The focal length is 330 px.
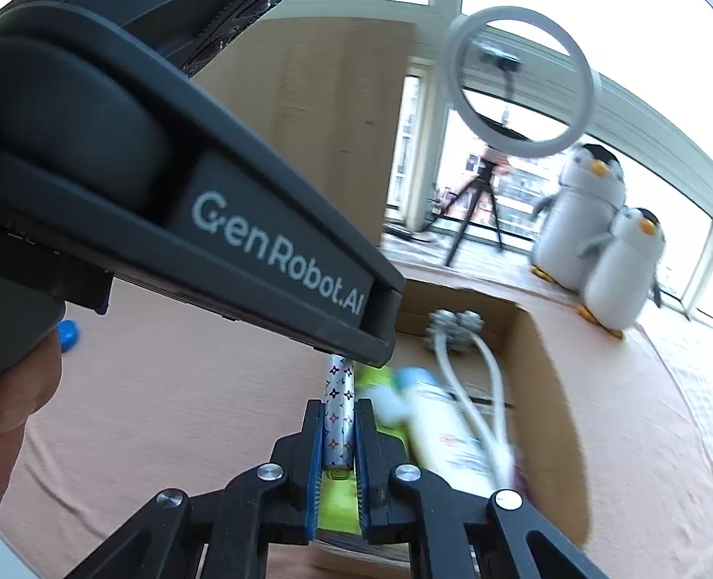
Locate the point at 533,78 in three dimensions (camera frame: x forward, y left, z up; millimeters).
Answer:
(418, -310, 375)

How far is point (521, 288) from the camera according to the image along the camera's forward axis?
0.481 metres

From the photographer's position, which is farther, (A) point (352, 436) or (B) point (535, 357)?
(B) point (535, 357)

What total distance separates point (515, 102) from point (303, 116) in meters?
0.367

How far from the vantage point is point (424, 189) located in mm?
593

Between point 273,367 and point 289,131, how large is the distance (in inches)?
15.71

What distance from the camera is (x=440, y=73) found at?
438mm

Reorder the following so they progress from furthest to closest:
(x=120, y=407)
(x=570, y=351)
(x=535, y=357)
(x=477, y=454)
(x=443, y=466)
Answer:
1. (x=570, y=351)
2. (x=535, y=357)
3. (x=120, y=407)
4. (x=477, y=454)
5. (x=443, y=466)

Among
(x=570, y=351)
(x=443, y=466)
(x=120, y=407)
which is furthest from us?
(x=570, y=351)

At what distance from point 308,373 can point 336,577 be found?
176mm

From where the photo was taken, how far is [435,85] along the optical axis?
0.485 meters

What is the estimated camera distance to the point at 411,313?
330mm

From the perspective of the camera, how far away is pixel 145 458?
7.06 inches

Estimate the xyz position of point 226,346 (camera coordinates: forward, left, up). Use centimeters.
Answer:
(29.6, 12.6, -5.4)

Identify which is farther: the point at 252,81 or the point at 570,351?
the point at 252,81

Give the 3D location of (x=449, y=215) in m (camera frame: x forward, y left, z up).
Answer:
(0.596, -0.178, 0.143)

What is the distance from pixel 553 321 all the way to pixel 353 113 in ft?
1.452

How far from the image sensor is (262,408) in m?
0.242

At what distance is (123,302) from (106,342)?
7.8cm

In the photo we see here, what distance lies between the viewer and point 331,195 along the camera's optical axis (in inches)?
20.59

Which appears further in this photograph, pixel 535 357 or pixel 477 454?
pixel 535 357

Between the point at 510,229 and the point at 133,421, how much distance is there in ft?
2.365

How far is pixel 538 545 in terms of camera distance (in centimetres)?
4.8
